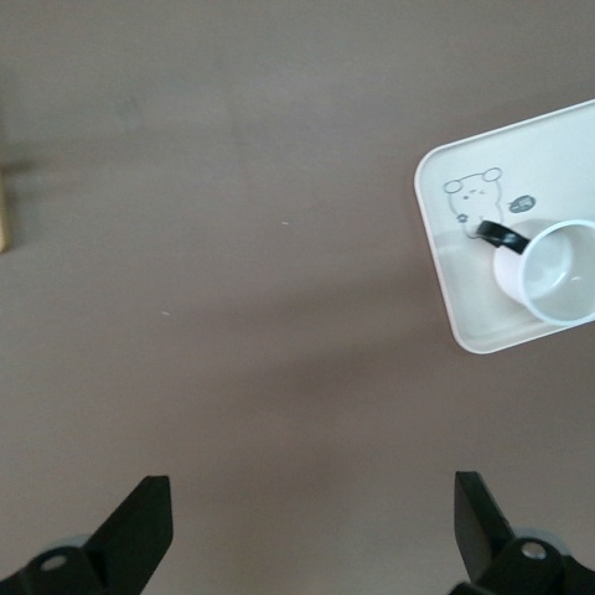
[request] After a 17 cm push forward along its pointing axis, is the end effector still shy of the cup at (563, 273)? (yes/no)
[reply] Yes
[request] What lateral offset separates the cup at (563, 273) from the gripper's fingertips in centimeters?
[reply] Right: 23.9 cm
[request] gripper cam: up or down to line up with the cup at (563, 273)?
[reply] Up
